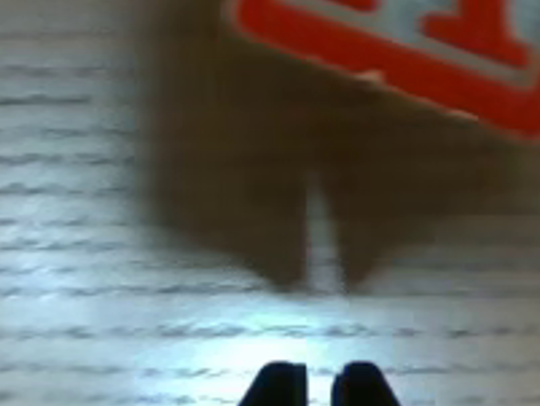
How far apart are the spot at (372, 267) and the spot at (186, 12) in real space, point to point? Report lengths in metres. A rough figure will do. Return JSON.
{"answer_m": 0.04}
Along the viewing direction, how far away is the spot at (329, 232)? Report lengths in metres. A rough figure will do. Return JSON.
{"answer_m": 0.11}
Along the viewing direction, how far away is the spot at (372, 267)? Report lengths in metres. A rough figure will do. Return JSON.
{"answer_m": 0.11}
Need depth of the spot at (431, 168) from the camera. Report lengths in metres. A rough figure will do. Return JSON.
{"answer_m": 0.10}
From the camera, how far is the spot at (229, 307)? Report lengths in metres. A rough figure will do. Return JSON.
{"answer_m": 0.11}
